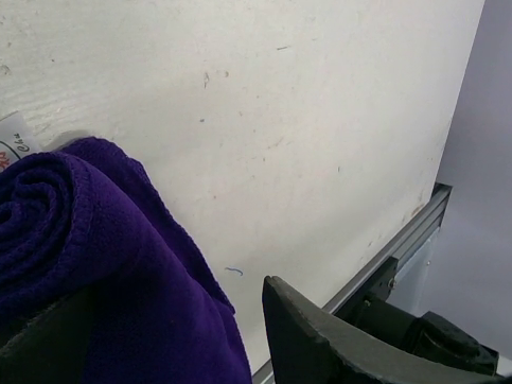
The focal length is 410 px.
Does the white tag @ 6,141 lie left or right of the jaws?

left

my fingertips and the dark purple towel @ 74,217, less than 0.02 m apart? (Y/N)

N

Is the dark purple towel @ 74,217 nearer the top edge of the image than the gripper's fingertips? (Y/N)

Y

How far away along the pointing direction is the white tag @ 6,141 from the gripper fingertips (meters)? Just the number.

0.035

